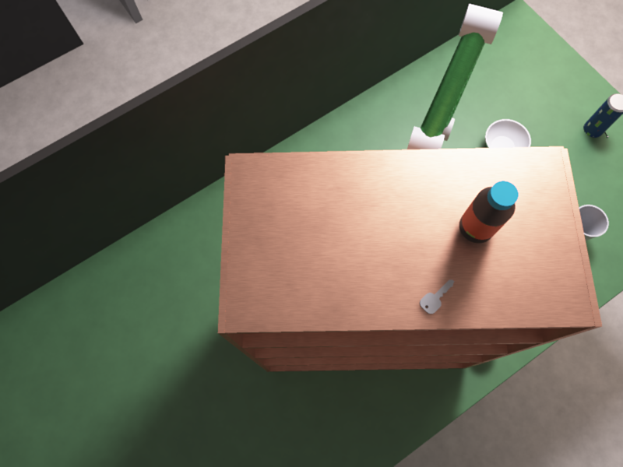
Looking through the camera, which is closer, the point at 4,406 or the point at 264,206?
the point at 264,206

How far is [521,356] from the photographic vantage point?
47.83 inches

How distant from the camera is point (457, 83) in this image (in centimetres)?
93.8

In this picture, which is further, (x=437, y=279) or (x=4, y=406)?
(x=4, y=406)

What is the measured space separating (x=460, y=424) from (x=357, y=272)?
5.445 ft

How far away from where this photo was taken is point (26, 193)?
3.211ft

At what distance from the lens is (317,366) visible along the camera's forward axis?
3.957 feet

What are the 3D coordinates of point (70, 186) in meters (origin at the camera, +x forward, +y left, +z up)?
(1.038, 0.483, 0.094)

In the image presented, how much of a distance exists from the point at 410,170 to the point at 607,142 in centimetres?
97.9

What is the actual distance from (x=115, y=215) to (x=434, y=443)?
1512 millimetres

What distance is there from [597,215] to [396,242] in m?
0.823

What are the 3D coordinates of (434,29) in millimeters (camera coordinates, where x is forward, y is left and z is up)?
(1405, -333, 552)

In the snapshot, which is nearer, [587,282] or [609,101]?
[587,282]

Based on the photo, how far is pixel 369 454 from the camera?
3.775ft

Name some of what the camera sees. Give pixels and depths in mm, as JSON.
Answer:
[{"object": "bowl", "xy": [507, 135], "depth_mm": 1397}, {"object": "key", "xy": [434, 298], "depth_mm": 633}]

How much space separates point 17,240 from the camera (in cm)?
108.1

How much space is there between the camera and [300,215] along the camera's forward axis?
2.215 ft

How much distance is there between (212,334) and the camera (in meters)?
1.243
